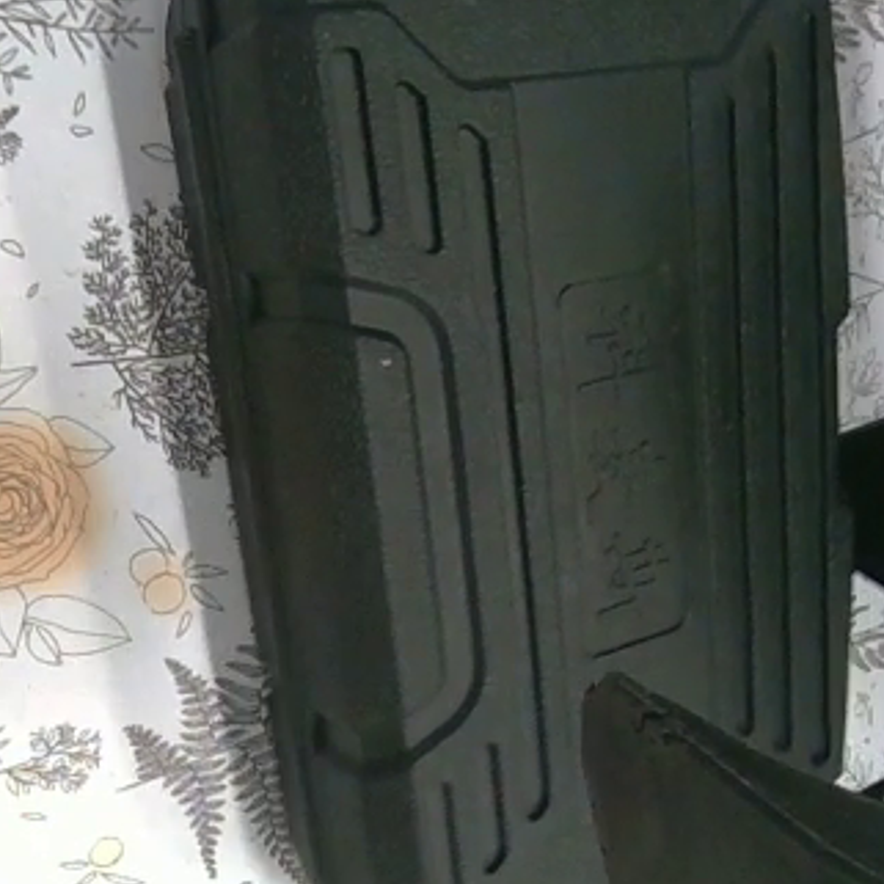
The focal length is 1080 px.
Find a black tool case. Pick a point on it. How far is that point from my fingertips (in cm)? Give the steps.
Where the fingertips would meet: at (273, 697), depth ≈ 14.9 cm
Black tool case: at (505, 133), depth ≈ 20.6 cm
Ahead = object depth - fingertip depth = 20.6 - 14.9 = 5.7 cm
Right of the fingertips ≈ 4.3 cm
Down from the fingertips ≈ -10.2 cm
Total distance = √(ahead² + right² + down²) = √(5.7² + 4.3² + (-10.2)²) = 12.5 cm
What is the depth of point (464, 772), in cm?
23.3
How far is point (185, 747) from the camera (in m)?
0.269
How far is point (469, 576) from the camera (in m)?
0.224
